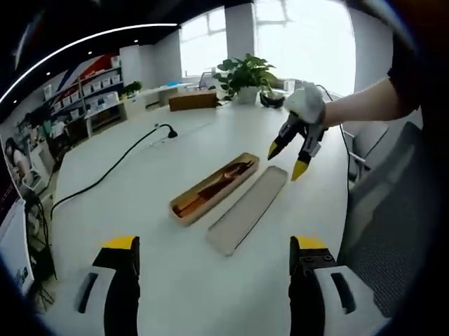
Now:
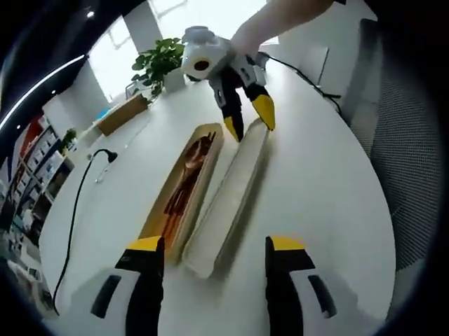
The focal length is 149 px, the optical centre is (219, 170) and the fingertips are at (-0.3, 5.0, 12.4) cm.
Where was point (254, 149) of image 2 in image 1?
[268, 188]
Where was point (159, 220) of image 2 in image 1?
[191, 196]
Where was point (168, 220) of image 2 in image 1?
[197, 199]
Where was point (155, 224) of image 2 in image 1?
[187, 198]
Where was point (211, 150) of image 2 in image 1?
[244, 173]
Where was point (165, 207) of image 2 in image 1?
[200, 191]
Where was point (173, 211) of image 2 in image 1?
[202, 196]
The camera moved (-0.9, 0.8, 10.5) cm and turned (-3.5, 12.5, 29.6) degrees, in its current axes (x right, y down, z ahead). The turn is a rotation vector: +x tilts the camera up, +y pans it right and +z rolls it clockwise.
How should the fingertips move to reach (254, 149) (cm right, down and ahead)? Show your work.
Match in image 1: (268, 188)
Lens distortion: too large to triangulate
Depth ≈ 18.7 cm
Right of the camera = (x - centre x) · depth / focal length = (254 - 219) · 18.7 / 149 = 4.4 cm
Down from the camera = (y - centre y) · depth / focal length = (149 - 170) · 18.7 / 149 = -2.6 cm
Offset = (right, down, depth) - fingertips = (4.4, -2.6, 18.7) - (-0.3, 5.0, 12.4) = (4.7, -7.6, 6.3) cm
Would the fingertips close on that exact spot? no
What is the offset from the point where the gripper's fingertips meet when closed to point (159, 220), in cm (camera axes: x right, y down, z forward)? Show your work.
Match in image 1: (191, 196)
Lens distortion: too large to triangulate
Depth ≈ 16.5 cm
Right of the camera ≈ -7.4 cm
Down from the camera ≈ 6.2 cm
Offset = (right, down, depth) - fingertips = (-7.4, 6.2, 16.5) - (-0.3, 5.0, 12.4) = (-7.1, 1.2, 4.1) cm
Would the fingertips close on that exact spot? no
